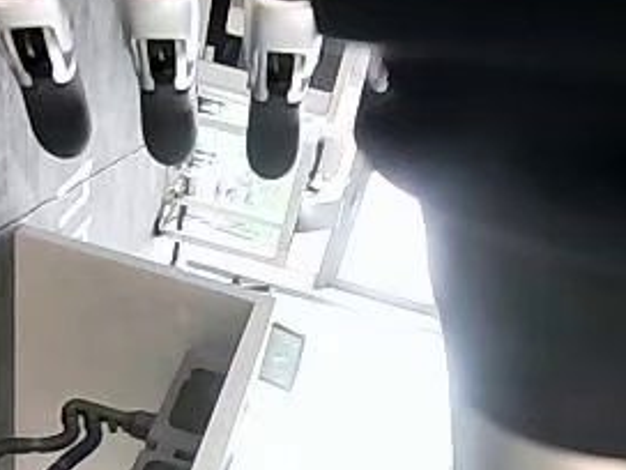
far object point (491,231) vs point (164,3) = point (164,3)
far object point (357,26) vs point (249,293) = point (249,293)
far object point (544,427) vs point (26,28) = point (26,28)
camera-to-point (537,321) distance (centimetres) = 6
